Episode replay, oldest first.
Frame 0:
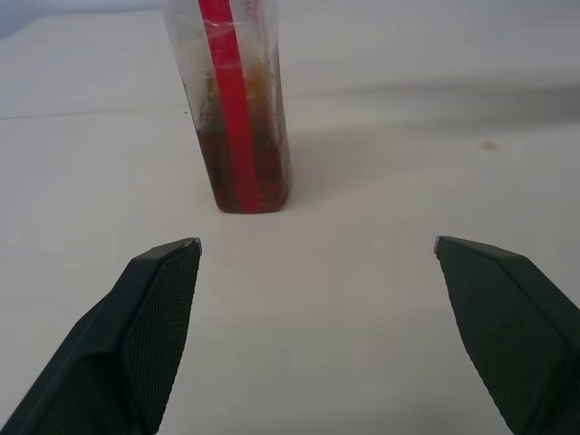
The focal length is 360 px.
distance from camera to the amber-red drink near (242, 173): 0.194 meters
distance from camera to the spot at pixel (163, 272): 0.075 meters
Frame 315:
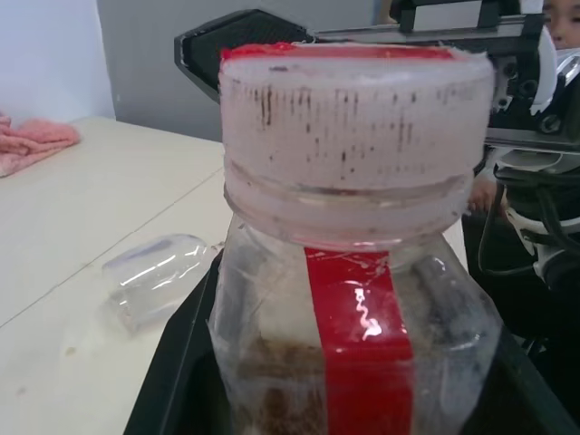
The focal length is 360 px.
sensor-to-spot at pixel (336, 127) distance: 0.060 meters
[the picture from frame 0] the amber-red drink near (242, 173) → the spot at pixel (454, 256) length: 0.127 meters
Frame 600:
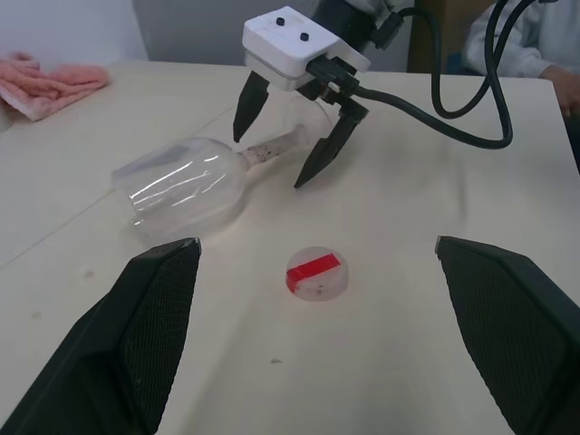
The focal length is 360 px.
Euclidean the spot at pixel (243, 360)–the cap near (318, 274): 0.066 meters
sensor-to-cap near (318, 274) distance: 0.219 meters
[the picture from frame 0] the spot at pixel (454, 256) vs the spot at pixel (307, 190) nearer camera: The spot at pixel (454, 256)
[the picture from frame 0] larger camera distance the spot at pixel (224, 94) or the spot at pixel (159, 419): The spot at pixel (224, 94)
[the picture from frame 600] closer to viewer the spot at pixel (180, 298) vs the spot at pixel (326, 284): The spot at pixel (180, 298)
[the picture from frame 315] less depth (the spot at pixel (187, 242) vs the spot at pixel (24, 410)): The spot at pixel (24, 410)
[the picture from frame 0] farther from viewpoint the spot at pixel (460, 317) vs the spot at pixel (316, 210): The spot at pixel (316, 210)
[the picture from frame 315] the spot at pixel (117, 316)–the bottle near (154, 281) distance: 0.050 meters
